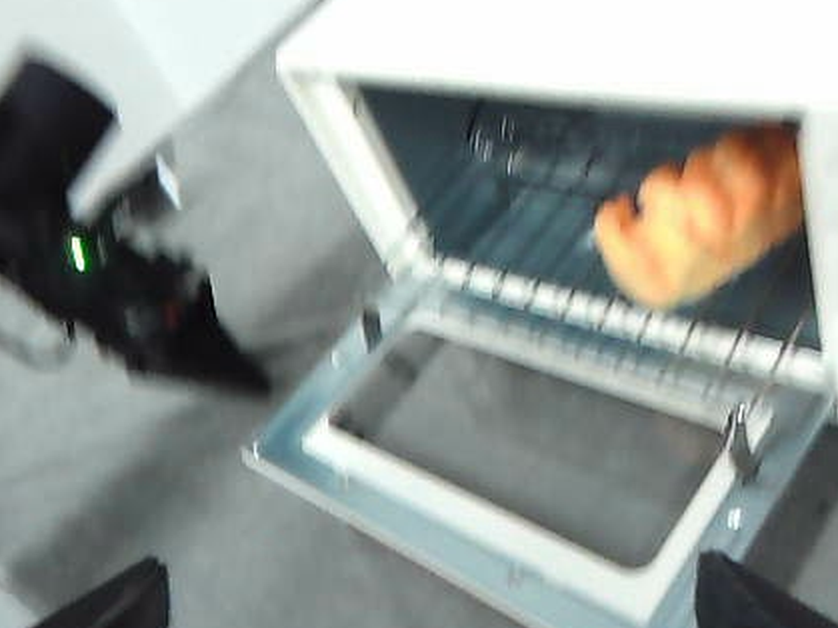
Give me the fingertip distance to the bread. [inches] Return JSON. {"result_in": 12.5}
